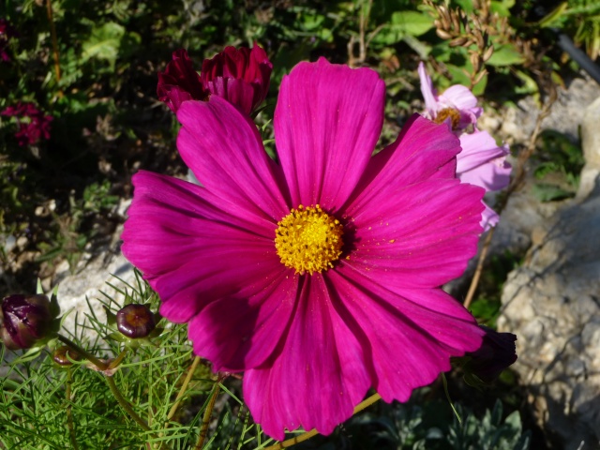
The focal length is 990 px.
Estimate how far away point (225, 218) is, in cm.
23.2
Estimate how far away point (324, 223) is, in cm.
23.4
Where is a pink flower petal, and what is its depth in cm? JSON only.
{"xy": [311, 368], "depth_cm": 20.8}
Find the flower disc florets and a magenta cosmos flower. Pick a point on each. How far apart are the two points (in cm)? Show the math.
Flower disc florets: at (308, 239), depth ≈ 22.8 cm
Magenta cosmos flower: at (313, 247), depth ≈ 22.9 cm
Offset in the image plane ≈ 0.2 cm
Depth offset = 22.9 - 22.8 = 0.1 cm
Straight-line distance = √(offset in the image plane² + depth offset²) = √(0.2² + 0.1²) = 0.2 cm
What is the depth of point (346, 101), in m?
0.23
